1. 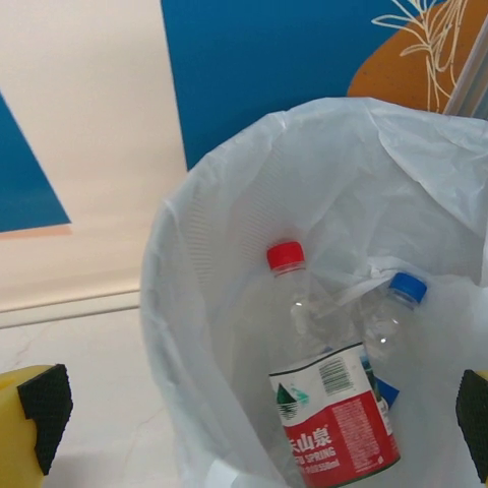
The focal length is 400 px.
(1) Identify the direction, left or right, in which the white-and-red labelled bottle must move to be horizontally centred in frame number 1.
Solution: Left.
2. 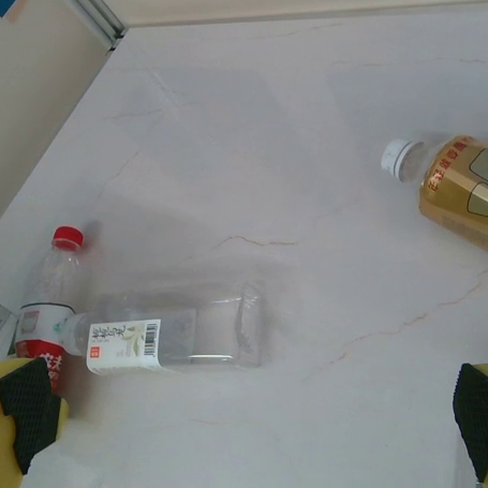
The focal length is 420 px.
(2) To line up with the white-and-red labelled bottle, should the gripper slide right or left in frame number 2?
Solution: Left.
